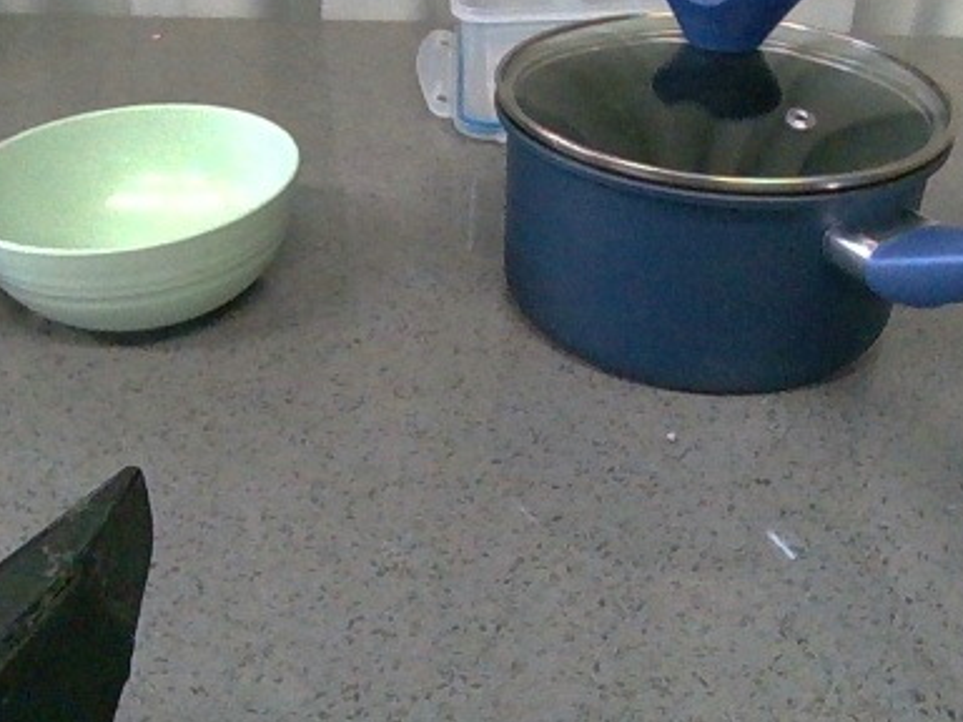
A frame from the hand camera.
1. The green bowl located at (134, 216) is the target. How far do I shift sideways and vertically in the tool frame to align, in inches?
Move 6.2 inches to the left and 5.4 inches down.
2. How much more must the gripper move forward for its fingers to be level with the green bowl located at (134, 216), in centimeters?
That'd be 33.1 centimeters.
